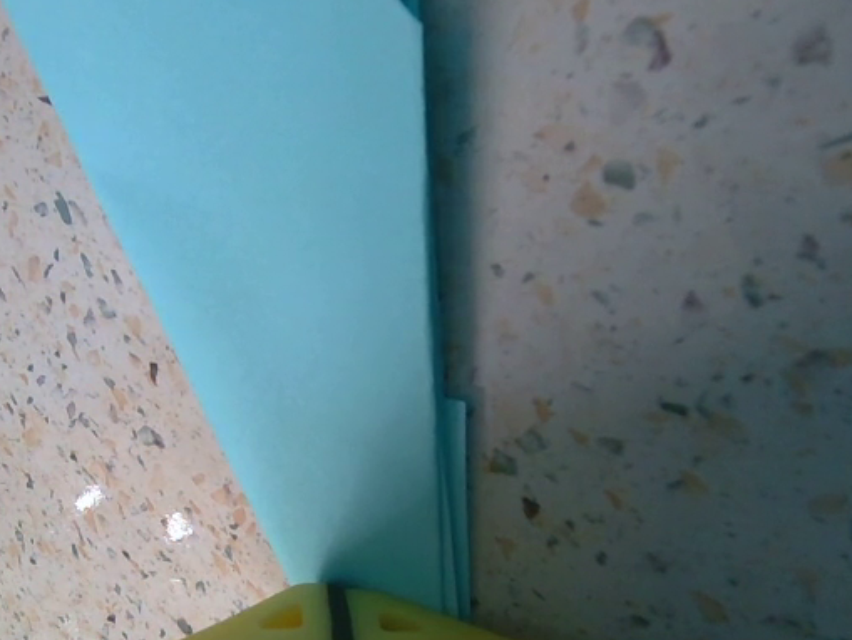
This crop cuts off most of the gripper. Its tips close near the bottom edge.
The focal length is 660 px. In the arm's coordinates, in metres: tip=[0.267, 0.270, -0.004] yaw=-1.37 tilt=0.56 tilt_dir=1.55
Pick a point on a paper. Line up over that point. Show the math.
Paper: pixel (241, 109)
Going straight down, the gripper lands at: (349, 619)
Offset right in the image ≈ -0.011 m
Offset up in the image ≈ 0.068 m
Image right, in the arm's axes = (cos(yaw), sin(yaw)) = (cos(-1.37), sin(-1.37)) = (0.199, -0.980)
Image up, in the arm's axes = (-sin(yaw), cos(yaw)) = (0.980, 0.199)
Move = offset right × image right + offset up × image up = -0.011 × (0.199, -0.980) + 0.068 × (0.980, 0.199) = (0.064, 0.024) m
New position = tip + move = (0.267, 0.270) + (0.064, 0.024) = (0.331, 0.294) m
Length of the move = √(0.064² + 0.024²) = 0.068 m
Already lined up (within 0.02 m)? 0.068 ≥ 0.02, so no
